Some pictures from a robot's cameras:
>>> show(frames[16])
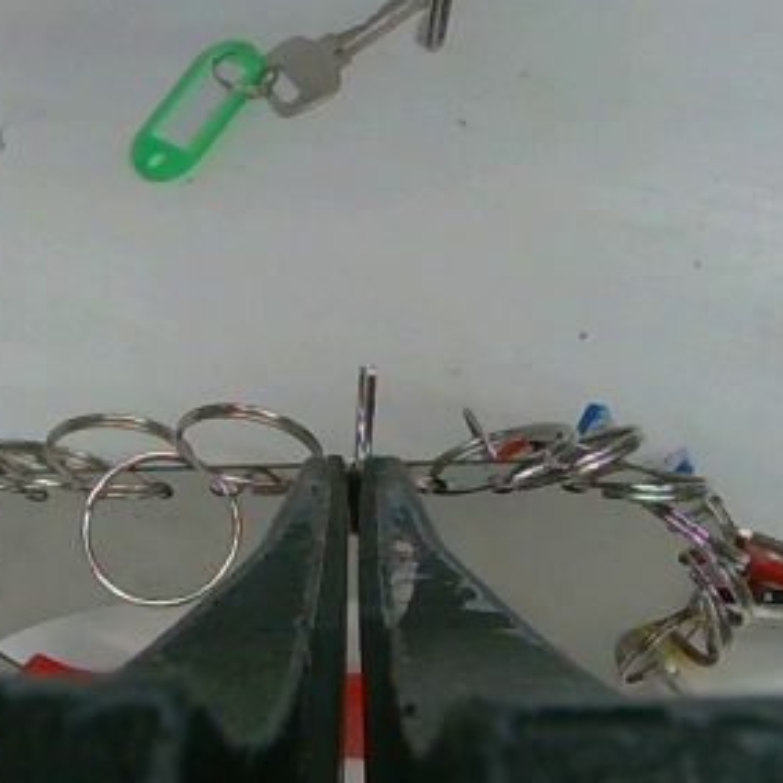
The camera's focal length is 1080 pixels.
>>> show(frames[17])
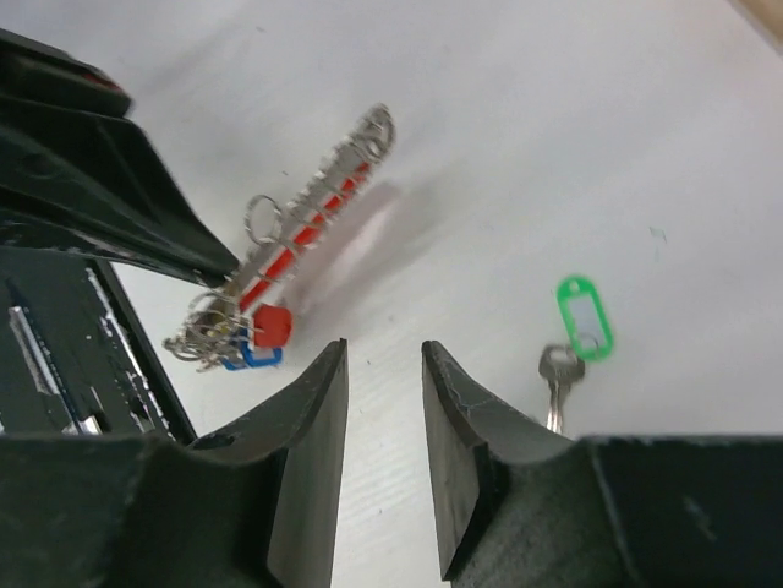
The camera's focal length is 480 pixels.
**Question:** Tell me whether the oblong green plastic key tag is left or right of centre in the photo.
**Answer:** right

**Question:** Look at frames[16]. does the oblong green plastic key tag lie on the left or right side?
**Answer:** left

